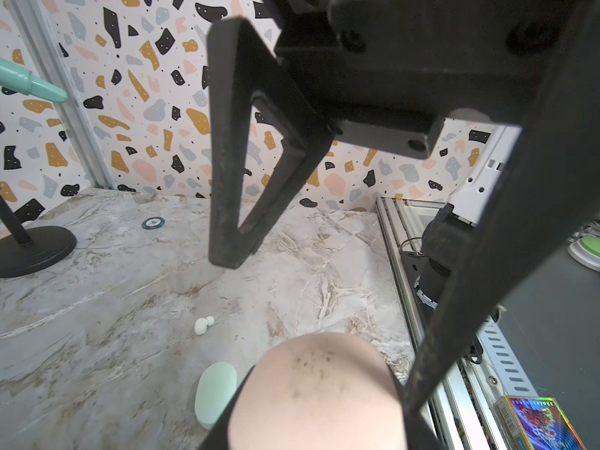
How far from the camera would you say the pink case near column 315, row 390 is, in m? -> 0.06m
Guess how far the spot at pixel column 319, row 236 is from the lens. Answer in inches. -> 21in
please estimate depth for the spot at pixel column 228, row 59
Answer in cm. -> 8cm
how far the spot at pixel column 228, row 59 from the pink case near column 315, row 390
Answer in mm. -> 95mm
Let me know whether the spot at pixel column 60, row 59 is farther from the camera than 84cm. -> nope
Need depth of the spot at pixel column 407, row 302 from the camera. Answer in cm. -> 39cm
